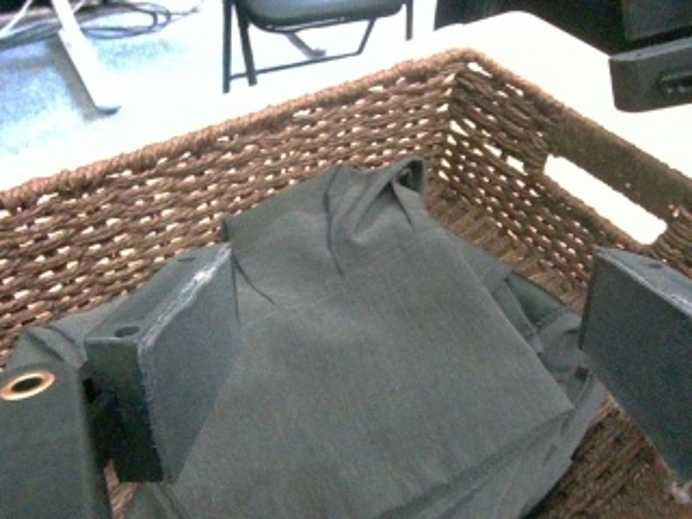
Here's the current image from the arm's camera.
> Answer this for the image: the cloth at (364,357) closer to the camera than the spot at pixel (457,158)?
Yes.
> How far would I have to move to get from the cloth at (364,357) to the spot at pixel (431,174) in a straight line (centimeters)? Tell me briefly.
Around 18.6 cm, point to point.
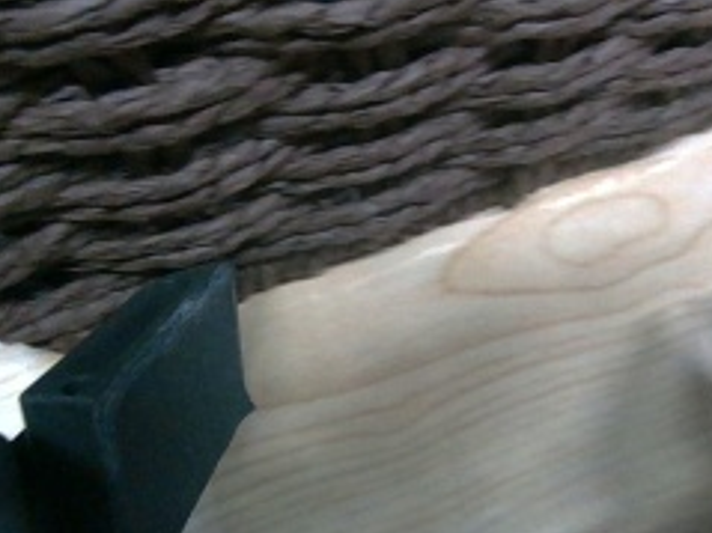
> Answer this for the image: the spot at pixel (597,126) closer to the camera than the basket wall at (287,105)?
No.
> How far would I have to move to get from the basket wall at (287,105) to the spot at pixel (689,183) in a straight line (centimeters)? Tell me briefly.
Around 8.1 cm, point to point.
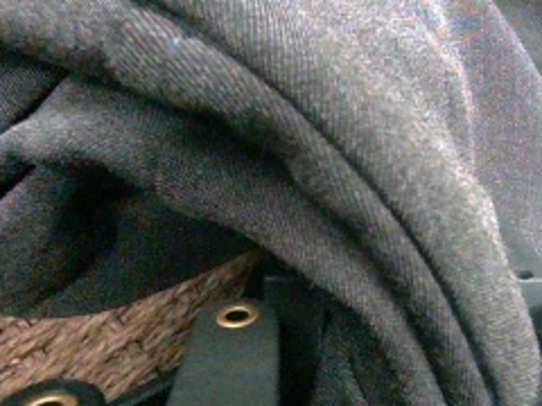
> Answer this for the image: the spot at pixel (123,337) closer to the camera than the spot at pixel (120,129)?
No.
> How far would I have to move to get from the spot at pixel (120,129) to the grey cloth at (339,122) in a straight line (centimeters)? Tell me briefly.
Around 2.9 cm, point to point.
